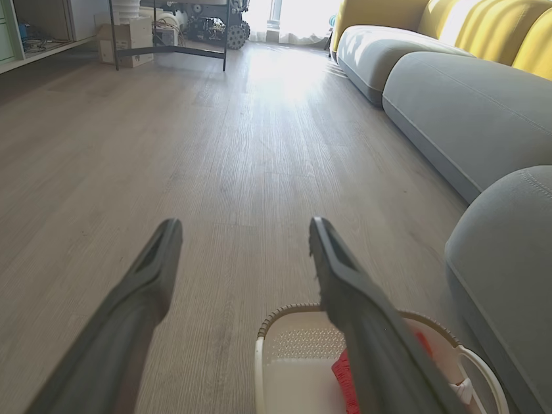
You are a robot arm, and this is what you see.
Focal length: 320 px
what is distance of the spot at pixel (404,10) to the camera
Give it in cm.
It's 255.0 cm away.
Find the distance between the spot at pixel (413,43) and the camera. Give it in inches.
Approximately 68.1 in.
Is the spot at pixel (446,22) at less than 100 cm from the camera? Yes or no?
no
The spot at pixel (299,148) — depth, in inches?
It's about 52.4 in away.
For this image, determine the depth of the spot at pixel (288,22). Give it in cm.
That's 350.1 cm.
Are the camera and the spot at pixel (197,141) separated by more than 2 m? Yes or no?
no
